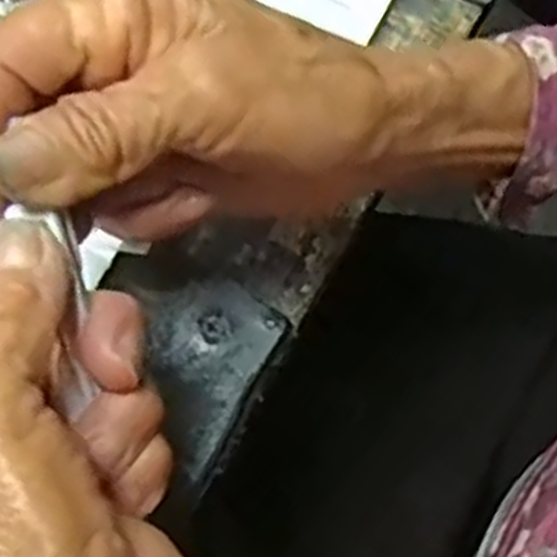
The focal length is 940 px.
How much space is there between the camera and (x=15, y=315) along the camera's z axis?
0.630 ft

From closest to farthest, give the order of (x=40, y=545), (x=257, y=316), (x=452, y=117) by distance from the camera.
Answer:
(x=40, y=545), (x=452, y=117), (x=257, y=316)

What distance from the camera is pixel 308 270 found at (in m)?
0.302

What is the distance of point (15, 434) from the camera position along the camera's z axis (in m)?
0.172

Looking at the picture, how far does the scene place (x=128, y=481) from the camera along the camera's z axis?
0.213m

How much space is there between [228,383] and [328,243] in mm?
60

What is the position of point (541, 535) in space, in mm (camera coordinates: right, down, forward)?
(86, 84, 307)

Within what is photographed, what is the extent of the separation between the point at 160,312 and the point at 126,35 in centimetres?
9.2

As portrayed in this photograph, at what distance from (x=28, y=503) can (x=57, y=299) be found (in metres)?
0.052

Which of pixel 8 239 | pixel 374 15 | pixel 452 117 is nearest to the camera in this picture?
pixel 8 239

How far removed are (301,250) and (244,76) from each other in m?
0.100

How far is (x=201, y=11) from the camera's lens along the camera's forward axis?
0.714 feet

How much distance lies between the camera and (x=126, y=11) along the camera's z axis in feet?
0.704

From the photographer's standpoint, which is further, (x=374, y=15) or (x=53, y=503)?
(x=374, y=15)

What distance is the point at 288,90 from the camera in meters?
0.215

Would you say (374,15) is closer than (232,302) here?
No

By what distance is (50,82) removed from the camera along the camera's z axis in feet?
0.714

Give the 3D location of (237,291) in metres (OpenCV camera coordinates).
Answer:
(-0.012, 0.004, 0.284)

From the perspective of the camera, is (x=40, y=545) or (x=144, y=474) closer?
(x=40, y=545)

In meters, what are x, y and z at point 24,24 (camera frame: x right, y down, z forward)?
(-0.058, -0.058, 0.212)

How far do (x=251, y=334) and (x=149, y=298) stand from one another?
0.033 meters

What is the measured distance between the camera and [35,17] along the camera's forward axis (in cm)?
21.3
